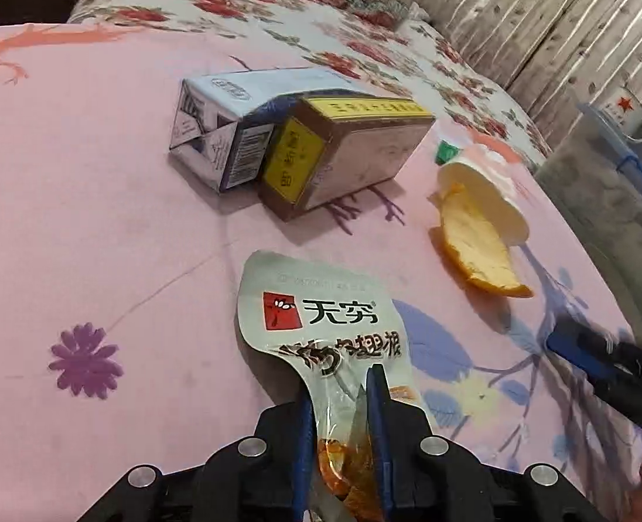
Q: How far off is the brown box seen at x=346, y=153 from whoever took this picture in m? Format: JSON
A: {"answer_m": 0.170}
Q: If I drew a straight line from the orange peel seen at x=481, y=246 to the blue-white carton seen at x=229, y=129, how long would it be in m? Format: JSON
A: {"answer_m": 0.175}
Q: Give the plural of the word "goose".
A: Geese
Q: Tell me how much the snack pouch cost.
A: Can't tell from the photo
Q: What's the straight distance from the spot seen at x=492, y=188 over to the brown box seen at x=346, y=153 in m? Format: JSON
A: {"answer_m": 0.134}
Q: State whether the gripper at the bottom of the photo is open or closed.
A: It is partly open, with its jaws on either side of a snack pouch.
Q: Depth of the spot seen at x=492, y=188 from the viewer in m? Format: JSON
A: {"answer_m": 0.242}
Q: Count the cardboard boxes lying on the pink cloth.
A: Two boxes
